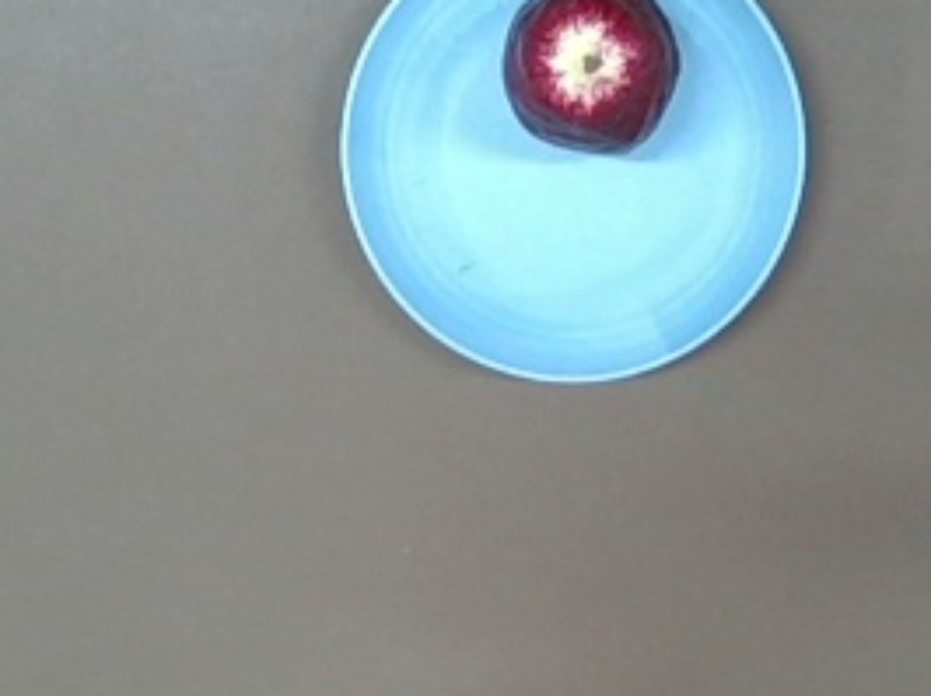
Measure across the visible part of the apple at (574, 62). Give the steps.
True span: about 6.7 cm
Opposite edges: (505, 62), (677, 62)
Span in the image = 677 - 505 = 172 px
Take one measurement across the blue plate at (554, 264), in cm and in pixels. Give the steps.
True span: about 19.9 cm
Opposite edges: (341, 146), (803, 146)
Span in the image = 803 - 341 = 462 px
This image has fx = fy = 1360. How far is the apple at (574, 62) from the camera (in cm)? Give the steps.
Distance from the camera = focal length * true span / span in the image = 1360 * 6.7 / 172 = 53.0 cm
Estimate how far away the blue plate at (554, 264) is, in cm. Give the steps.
Distance from the camera = focal length * true span / span in the image = 1360 * 19.9 / 462 = 58.6 cm
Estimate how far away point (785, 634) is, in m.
0.646
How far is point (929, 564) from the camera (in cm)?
63.6
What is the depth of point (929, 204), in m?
0.604
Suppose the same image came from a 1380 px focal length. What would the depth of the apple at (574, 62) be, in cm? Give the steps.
Distance from the camera = focal length * true span / span in the image = 1380 * 6.7 / 172 = 53.8 cm
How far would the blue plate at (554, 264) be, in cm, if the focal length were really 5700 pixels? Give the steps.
Distance from the camera = focal length * true span / span in the image = 5700 * 19.9 / 462 = 245.5 cm
